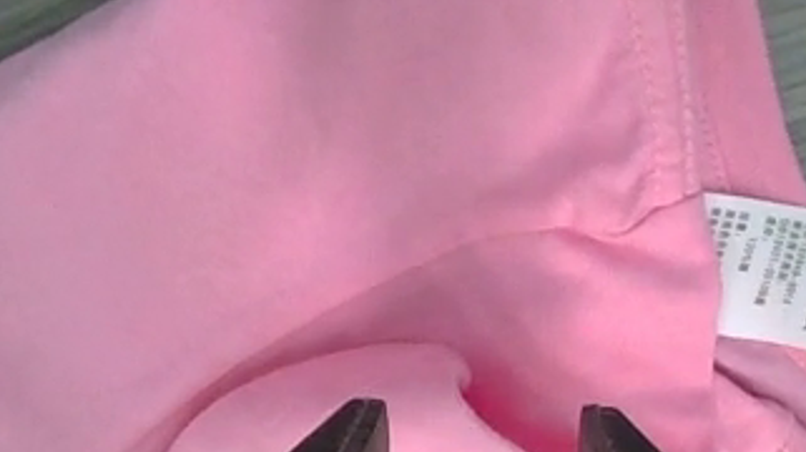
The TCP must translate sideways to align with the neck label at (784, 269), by 6.1cm right.
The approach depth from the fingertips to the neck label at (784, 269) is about 5.2cm.
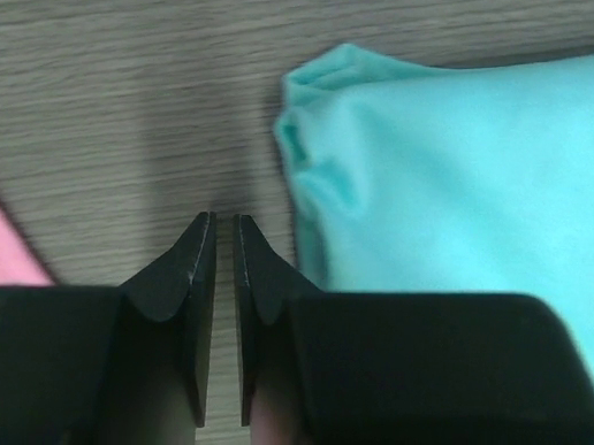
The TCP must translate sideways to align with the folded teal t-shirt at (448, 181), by 6.6cm right.
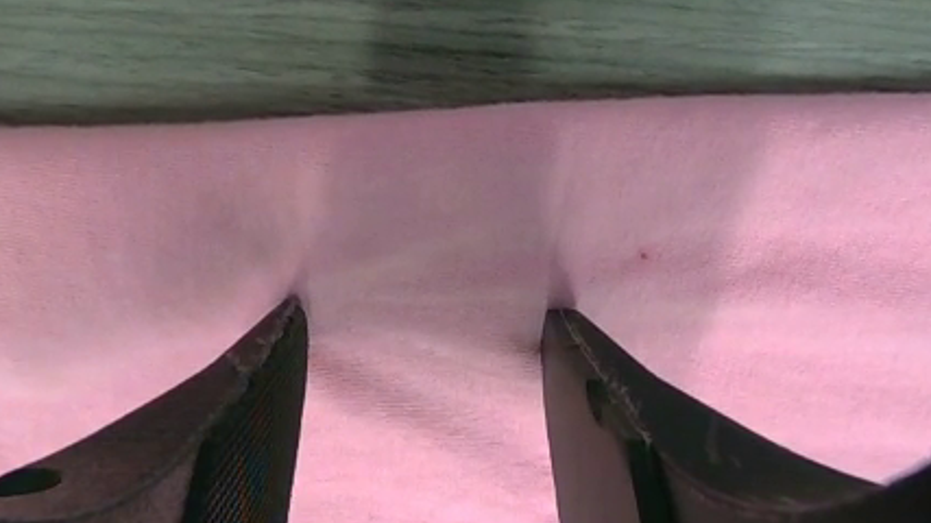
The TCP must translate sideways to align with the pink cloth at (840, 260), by 6.8cm right.
